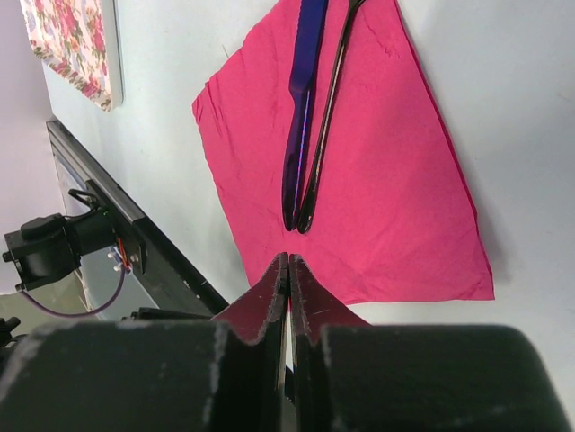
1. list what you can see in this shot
A cloth, two long dark utensils, a floral-patterned item, a white table, some robot hardware with wires, and the gripper.
2. Camera-to-point at <156, 211> range? Answer in a sentence.
In camera coordinates, the point at <156, 211> has a depth of 45.6 centimeters.
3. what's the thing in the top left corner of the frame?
a floral-patterned item with a pale edge
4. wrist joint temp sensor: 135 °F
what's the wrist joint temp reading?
135 °F
5. Order the point at <77, 60> and the napkin at <378, 189> by distance to the camera: which is closest? Answer in a sentence.
Looking at the point at <77, 60> and the napkin at <378, 189>, what sits nearer the lens is the napkin at <378, 189>.
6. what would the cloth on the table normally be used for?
Wiping hands or surfaces, or as a napkin at a meal.
